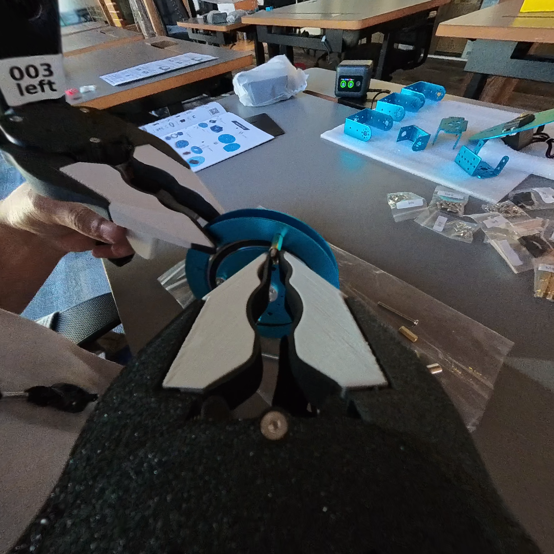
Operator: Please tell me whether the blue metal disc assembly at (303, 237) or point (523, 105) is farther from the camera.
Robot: point (523, 105)
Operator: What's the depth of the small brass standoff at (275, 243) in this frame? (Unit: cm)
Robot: approx. 14.2 cm
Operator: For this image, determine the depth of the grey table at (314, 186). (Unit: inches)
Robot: approx. 14.3 in
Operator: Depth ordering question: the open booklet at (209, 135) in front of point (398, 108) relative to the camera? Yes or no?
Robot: no
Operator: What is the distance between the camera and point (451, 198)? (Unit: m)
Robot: approx. 0.309 m
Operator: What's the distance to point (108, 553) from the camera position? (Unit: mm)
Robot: approx. 36 mm
